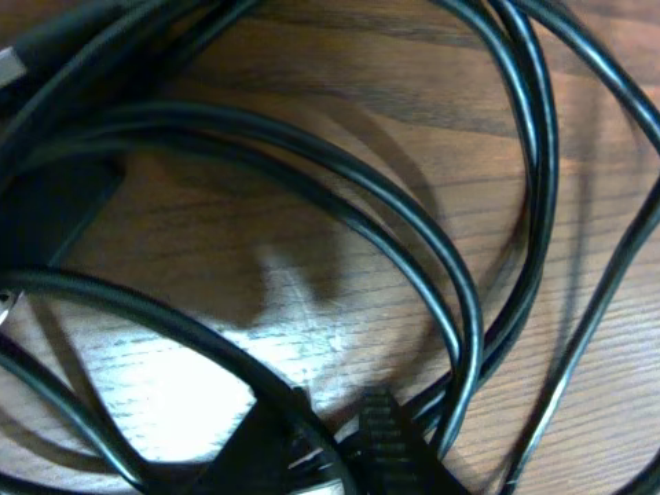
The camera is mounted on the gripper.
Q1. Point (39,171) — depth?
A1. 3.1 inches

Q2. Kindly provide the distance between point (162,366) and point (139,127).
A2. 2.2 inches

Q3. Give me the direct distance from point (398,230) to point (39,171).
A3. 3.0 inches

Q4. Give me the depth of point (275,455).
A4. 2.5 inches

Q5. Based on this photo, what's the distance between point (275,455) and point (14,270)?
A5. 2.3 inches

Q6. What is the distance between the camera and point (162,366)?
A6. 4.1 inches

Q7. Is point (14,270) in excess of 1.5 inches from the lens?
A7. yes

